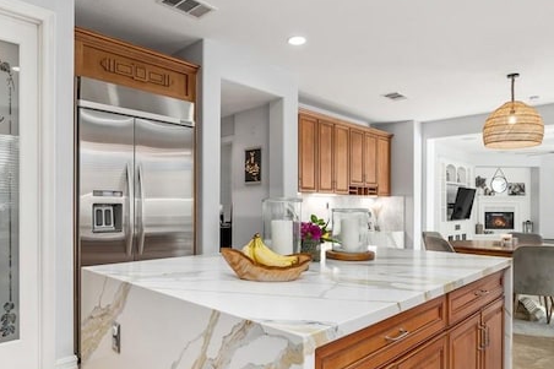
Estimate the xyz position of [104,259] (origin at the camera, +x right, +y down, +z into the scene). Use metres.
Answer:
(-1.25, 0.54, 2.82)

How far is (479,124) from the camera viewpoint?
639cm

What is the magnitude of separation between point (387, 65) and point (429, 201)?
3336 mm

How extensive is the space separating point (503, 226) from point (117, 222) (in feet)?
34.2

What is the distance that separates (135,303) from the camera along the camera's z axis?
1.36 meters

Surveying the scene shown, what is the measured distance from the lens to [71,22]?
269cm

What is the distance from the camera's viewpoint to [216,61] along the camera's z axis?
361 cm

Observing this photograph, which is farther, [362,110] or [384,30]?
[362,110]

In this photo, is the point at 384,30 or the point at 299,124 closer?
the point at 384,30

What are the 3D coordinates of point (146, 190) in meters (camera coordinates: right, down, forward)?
(-1.01, 0.05, 3.08)

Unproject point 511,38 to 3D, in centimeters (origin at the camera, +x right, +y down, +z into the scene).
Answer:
(196, -122, 364)

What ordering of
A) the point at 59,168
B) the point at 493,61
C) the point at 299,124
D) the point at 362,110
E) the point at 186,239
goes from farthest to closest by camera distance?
the point at 362,110
the point at 299,124
the point at 493,61
the point at 186,239
the point at 59,168

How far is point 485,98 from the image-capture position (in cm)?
548

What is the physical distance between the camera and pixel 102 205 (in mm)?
2833

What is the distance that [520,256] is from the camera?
3.84 meters

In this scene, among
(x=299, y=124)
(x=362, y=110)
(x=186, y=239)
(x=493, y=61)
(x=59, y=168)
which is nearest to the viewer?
(x=59, y=168)

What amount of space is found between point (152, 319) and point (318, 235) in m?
0.97

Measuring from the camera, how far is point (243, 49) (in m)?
3.77

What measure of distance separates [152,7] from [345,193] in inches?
143

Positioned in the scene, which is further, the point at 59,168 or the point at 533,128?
the point at 533,128

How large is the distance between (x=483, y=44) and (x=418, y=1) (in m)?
1.12

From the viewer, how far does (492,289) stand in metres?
2.13

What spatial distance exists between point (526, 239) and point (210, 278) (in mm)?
5156
